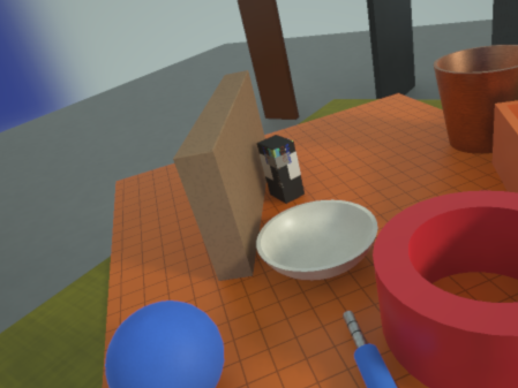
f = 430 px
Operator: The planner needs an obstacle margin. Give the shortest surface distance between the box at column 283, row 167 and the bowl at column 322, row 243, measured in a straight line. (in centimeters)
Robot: About 4.8 cm
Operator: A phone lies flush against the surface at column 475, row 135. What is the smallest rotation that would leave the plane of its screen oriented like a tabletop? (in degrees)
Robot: About 80°
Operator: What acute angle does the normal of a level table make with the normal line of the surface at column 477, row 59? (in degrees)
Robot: About 80°
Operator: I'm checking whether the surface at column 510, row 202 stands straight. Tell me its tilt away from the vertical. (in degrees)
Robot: About 90°
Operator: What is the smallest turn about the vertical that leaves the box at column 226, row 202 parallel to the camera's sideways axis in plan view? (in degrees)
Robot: About 85°
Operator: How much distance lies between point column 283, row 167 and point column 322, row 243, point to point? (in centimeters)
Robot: About 8.6 cm
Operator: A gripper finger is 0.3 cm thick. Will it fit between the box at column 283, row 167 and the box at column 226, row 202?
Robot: Yes
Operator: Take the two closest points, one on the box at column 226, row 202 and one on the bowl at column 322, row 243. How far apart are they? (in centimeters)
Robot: About 0.8 cm
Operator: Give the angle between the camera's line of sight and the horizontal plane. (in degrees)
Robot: About 27°
